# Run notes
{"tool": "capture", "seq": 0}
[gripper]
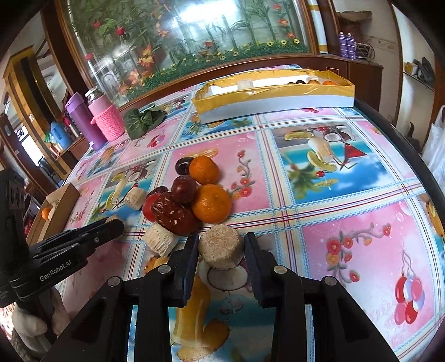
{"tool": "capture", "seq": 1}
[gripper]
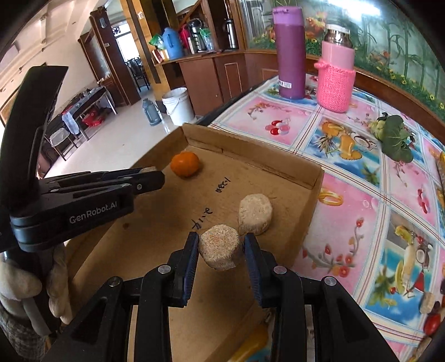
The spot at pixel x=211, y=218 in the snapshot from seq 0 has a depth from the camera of 0.135 m.
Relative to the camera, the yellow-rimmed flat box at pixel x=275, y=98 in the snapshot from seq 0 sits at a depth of 0.229 m.
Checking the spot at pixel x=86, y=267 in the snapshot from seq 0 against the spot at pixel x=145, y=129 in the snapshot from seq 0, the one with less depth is the spot at pixel x=86, y=267 in the snapshot from seq 0.
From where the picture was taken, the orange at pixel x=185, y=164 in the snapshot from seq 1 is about 0.198 m away.
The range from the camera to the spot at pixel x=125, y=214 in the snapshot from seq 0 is 0.195 m.
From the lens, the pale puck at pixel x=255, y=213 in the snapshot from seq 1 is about 0.140 m away.
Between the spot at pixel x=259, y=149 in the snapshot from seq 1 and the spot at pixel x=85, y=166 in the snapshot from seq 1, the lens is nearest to the spot at pixel x=259, y=149 in the snapshot from seq 1.
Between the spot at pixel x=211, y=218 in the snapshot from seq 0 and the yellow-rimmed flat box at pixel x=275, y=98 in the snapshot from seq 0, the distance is 0.215 m.
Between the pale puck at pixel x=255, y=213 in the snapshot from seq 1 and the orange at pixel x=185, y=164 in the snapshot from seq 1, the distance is 0.105 m.
